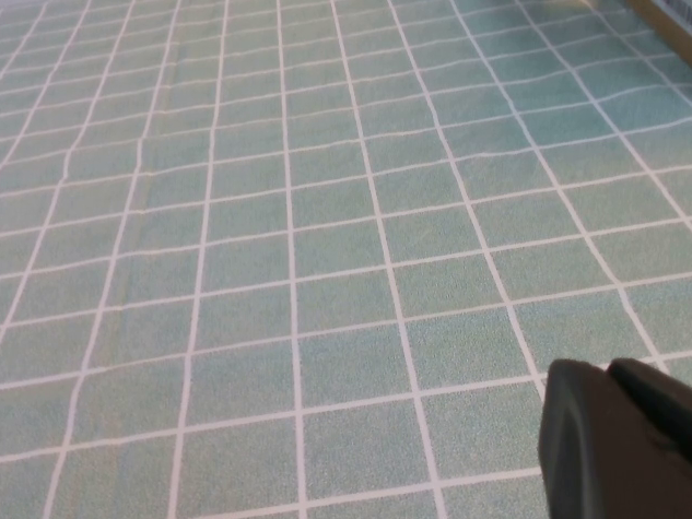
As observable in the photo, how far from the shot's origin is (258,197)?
1.235 ft

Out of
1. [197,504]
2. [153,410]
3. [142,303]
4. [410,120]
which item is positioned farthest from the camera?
[410,120]

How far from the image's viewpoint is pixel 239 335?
0.979ft

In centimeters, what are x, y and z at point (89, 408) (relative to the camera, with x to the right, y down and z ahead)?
(-10.8, 6.3, 27.9)

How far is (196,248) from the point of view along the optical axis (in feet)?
1.15

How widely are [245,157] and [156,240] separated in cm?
8.3

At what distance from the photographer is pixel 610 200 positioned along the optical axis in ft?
1.09

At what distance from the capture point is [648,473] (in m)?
0.07

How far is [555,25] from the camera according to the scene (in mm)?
481

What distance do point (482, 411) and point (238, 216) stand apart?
0.586ft

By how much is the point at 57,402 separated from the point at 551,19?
41.7cm

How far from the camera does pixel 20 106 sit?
1.636 ft

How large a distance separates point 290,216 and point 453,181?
3.58 inches

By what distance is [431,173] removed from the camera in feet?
1.21

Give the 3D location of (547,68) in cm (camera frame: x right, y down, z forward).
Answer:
(13.2, -12.5, 43.8)

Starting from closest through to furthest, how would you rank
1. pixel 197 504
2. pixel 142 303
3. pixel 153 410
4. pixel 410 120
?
1. pixel 197 504
2. pixel 153 410
3. pixel 142 303
4. pixel 410 120

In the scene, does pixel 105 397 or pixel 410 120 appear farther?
pixel 410 120

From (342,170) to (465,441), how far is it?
0.19 metres

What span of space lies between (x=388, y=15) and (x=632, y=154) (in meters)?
0.26

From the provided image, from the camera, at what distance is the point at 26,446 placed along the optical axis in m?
0.27

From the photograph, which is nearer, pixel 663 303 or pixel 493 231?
pixel 663 303

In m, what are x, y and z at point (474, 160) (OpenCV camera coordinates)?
(0.073, -0.056, 0.373)

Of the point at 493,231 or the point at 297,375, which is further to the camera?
the point at 493,231
